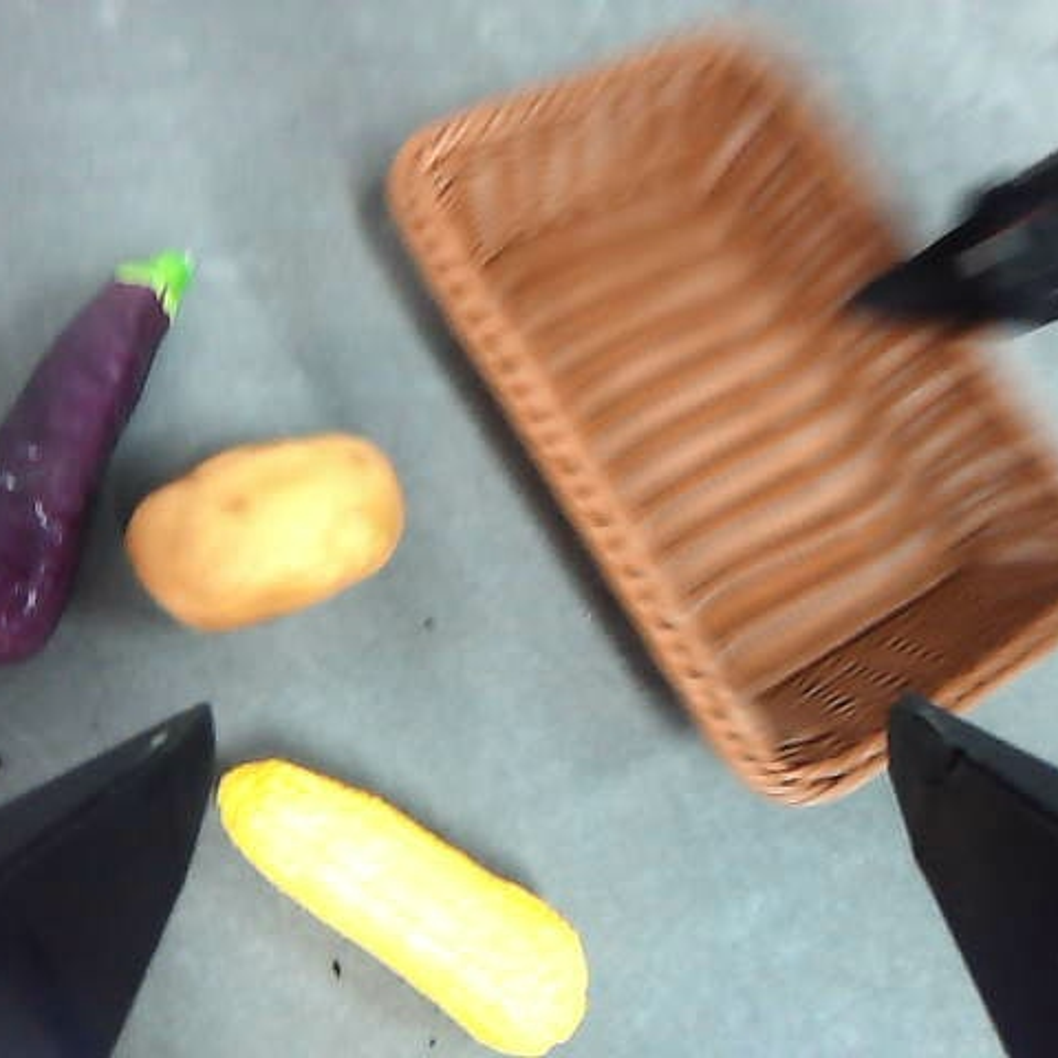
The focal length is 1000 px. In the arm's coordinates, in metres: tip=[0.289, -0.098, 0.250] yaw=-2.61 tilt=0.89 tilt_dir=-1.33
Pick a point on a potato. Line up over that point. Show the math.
Potato: at (276, 523)
Spot straight below the gripper: (332, 915)
Gap right in the image ≈ -0.033 m
Gap up in the image ≈ 0.113 m
Image right, in the arm's axes = (cos(yaw), sin(yaw)) = (cos(-2.61), sin(-2.61)) = (-0.862, -0.507)
Image up, in the arm's axes = (-sin(yaw), cos(yaw)) = (0.507, -0.862)
Move = gap right × image right + gap up × image up = -0.033 × (-0.862, -0.507) + 0.113 × (0.507, -0.862) = (0.086, -0.081) m
Target = tip + move = (0.289, -0.098) + (0.086, -0.081) = (0.375, -0.179) m
Length of the move = √(0.086² + (-0.081)²) = 0.118 m
Already lined up (within 0.02 m)? 0.118 ≥ 0.02, so no
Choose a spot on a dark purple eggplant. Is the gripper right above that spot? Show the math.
Dark purple eggplant: at (12, 552)
Spot straight below the gripper: (332, 915)
Gap right in the image ≈ -0.108 m
Gap up in the image ≈ 0.099 m
Image right, in the arm's axes = (cos(yaw), sin(yaw)) = (cos(-2.61), sin(-2.61)) = (-0.862, -0.507)
Image up, in the arm's axes = (-sin(yaw), cos(yaw)) = (0.507, -0.862)
Move = gap right × image right + gap up × image up = -0.108 × (-0.862, -0.507) + 0.099 × (0.507, -0.862) = (0.143, -0.031) m
Target = tip + move = (0.289, -0.098) + (0.143, -0.031) = (0.432, -0.129) m
Length of the move = √(0.143² + (-0.031)²) = 0.146 m
Lined up (within 0.02 m)? 0.146 ≥ 0.02, so no
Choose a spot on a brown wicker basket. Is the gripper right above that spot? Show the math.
Brown wicker basket: at (829, 523)
Spot straight below the gripper: (332, 915)
Gap right in the image ≈ 0.210 m
Gap up in the image ≈ 0.178 m
Image right, in the arm's axes = (cos(yaw), sin(yaw)) = (cos(-2.61), sin(-2.61)) = (-0.862, -0.507)
Image up, in the arm's axes = (-sin(yaw), cos(yaw)) = (0.507, -0.862)
Move = gap right × image right + gap up × image up = 0.210 × (-0.862, -0.507) + 0.178 × (0.507, -0.862) = (-0.091, -0.260) m
Target = tip + move = (0.289, -0.098) + (-0.091, -0.260) = (0.198, -0.358) m
Length of the move = √((-0.091)² + (-0.260)²) = 0.275 m
Lined up (within 0.02 m)? 0.275 ≥ 0.02, so no
